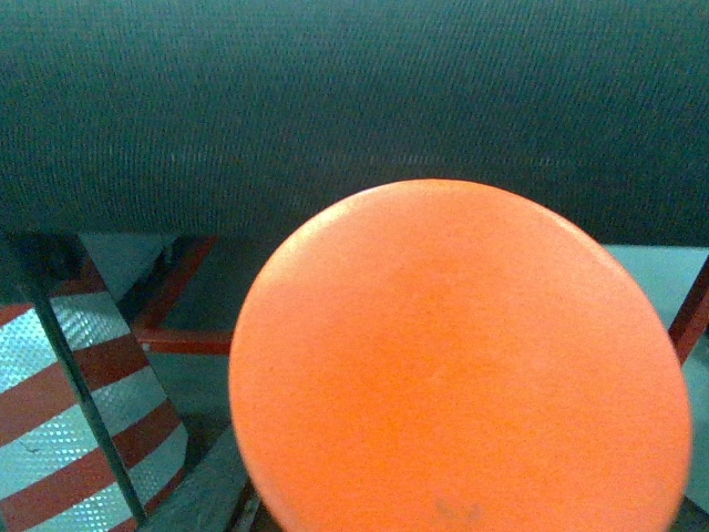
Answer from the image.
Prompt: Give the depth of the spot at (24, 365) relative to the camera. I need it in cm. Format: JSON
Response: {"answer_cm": 47.6}

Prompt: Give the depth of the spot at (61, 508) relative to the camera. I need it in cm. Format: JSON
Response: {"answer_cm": 56.9}

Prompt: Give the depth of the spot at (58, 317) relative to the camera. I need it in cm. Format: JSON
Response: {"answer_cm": 47.5}

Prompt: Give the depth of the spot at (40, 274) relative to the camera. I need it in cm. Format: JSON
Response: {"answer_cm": 45.7}

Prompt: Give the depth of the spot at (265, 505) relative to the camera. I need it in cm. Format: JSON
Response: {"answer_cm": 6.3}

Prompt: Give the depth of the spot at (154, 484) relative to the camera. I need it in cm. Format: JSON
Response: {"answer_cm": 63.3}

